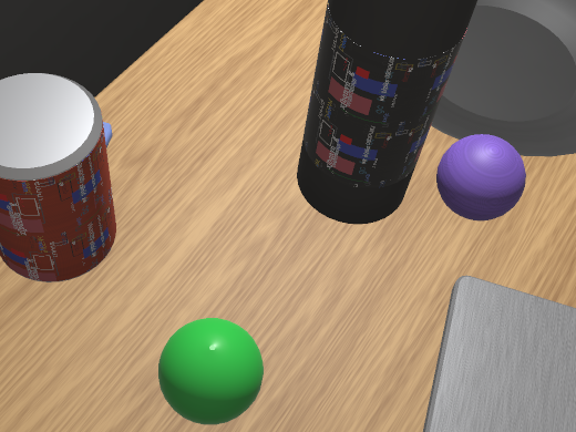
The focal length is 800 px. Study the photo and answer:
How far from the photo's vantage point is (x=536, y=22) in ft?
2.177

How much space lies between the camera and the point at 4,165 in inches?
15.62

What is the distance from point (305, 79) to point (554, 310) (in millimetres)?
246

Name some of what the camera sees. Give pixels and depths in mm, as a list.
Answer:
- ball [211,371]: 406 mm
- can [41,174]: 399 mm
- plate [543,64]: 635 mm

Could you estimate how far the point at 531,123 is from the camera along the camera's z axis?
0.595 m

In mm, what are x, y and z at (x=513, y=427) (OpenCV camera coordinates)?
(125, 118, 451)

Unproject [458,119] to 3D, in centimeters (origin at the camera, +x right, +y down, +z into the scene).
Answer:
(12.3, -7.0, 58.3)

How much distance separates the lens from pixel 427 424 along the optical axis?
1.470 ft

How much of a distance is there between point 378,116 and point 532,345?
0.545ft

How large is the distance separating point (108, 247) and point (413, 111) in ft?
0.661

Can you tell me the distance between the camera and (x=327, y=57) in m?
0.442

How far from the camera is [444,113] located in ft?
1.913

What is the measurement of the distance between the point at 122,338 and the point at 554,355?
0.255 m

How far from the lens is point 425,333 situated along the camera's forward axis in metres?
0.492

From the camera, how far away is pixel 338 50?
42.8 cm
